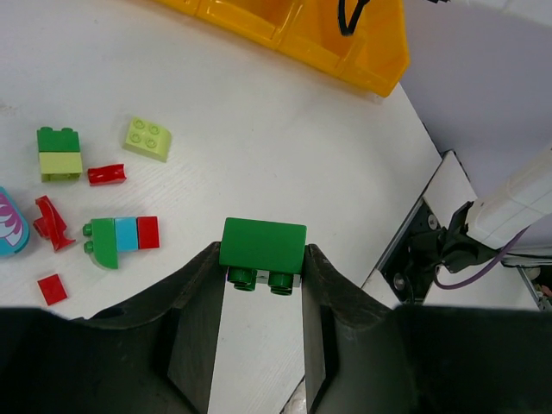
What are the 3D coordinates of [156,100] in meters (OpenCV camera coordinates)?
(-0.132, -0.127, 0.382)

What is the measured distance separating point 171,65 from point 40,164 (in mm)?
194

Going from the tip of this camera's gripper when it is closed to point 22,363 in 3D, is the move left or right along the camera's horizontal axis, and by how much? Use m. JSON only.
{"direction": "left", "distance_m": 0.021}

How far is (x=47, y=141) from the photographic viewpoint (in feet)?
0.943

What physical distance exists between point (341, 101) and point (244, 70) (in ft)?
0.611

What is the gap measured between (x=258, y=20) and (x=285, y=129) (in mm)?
145

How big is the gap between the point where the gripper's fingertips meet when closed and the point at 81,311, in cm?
24.4

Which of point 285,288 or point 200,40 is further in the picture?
point 200,40

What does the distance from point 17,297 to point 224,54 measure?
360mm

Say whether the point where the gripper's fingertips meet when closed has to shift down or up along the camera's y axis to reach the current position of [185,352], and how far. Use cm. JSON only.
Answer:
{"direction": "down", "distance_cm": 1.8}

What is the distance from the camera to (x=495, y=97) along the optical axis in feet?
2.128

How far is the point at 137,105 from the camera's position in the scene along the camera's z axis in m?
0.369

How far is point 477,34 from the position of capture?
0.604 metres

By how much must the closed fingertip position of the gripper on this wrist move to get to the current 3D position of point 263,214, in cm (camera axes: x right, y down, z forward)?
(-0.6, -1.4, 29.0)

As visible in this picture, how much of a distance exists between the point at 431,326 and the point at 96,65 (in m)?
0.411

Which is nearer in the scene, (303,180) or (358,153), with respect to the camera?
(303,180)

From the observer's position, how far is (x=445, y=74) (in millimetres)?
676

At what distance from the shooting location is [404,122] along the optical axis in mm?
665

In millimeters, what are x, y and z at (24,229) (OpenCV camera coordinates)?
(-200, 14, 268)

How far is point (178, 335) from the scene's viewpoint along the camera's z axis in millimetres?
78

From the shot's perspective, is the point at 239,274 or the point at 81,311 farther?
the point at 81,311

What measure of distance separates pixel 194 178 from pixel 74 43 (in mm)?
183

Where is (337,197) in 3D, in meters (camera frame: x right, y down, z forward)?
(0.101, -0.023, 0.524)

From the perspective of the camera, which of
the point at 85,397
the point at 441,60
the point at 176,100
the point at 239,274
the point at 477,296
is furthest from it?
the point at 477,296

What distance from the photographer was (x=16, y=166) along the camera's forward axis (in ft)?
0.976

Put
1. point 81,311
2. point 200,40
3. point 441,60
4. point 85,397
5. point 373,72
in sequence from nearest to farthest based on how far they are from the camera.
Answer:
1. point 85,397
2. point 81,311
3. point 200,40
4. point 373,72
5. point 441,60

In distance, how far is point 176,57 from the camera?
15.95 inches
